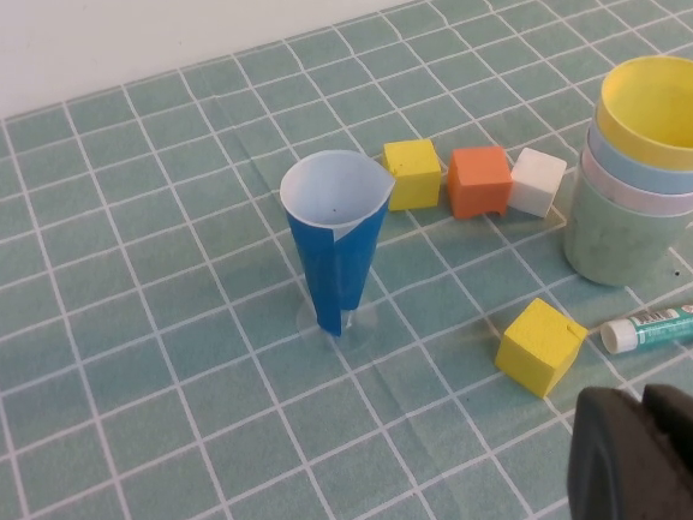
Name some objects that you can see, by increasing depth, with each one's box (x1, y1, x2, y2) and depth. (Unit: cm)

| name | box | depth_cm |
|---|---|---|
| blue cup | [280, 150, 395, 337] | 40.0 |
| yellow cube | [496, 298, 587, 398] | 41.2 |
| orange cube | [447, 147, 513, 219] | 48.9 |
| yellow cube | [383, 139, 441, 211] | 49.9 |
| white cube | [508, 148, 567, 217] | 50.5 |

